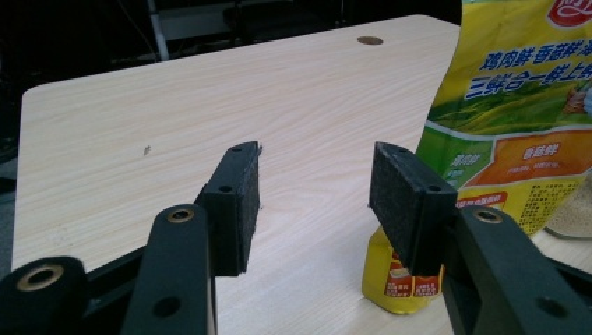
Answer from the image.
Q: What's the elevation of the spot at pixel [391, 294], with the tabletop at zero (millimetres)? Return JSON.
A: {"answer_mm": 22}
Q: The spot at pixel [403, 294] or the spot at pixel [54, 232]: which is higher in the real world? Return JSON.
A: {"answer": "spot at pixel [403, 294]"}
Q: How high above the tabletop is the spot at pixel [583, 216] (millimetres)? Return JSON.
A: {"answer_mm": 19}
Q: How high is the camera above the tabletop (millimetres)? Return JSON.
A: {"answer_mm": 199}
